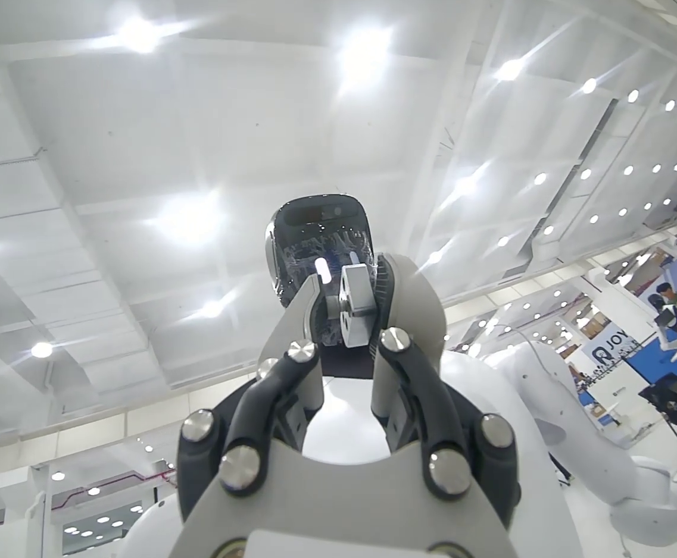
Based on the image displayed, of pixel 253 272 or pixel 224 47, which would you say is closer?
pixel 224 47

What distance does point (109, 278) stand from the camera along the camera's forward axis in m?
3.57

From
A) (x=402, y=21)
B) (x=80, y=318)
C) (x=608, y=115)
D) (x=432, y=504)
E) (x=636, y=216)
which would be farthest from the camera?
(x=636, y=216)

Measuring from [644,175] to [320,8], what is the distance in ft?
21.43

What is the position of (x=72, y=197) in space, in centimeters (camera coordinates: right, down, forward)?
(-305.3, -93.9, 312.1)

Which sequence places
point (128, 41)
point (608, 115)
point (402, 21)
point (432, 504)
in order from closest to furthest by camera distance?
1. point (432, 504)
2. point (128, 41)
3. point (402, 21)
4. point (608, 115)

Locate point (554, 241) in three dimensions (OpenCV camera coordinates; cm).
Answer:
(436.5, -77.0, 557.2)

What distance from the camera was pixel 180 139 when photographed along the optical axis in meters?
3.11

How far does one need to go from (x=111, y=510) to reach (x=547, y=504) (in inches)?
275.05

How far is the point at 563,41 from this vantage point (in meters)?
3.33

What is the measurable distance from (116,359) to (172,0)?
4544 millimetres

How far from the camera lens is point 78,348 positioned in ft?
12.85

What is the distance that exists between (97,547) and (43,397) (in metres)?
2.76

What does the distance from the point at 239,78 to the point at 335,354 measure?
3.58 m

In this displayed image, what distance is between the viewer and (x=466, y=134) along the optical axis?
12.612 ft

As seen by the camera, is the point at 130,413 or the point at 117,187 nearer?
the point at 117,187

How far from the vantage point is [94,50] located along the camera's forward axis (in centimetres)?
248.0

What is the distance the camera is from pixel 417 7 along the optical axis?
9.431ft

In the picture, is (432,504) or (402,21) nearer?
(432,504)

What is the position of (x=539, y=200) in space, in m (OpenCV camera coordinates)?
(3.572, -1.385, 4.873)

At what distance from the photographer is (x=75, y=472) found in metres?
4.20

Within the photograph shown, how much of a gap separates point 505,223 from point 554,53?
2.52m

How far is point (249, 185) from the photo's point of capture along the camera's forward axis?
140.85 inches
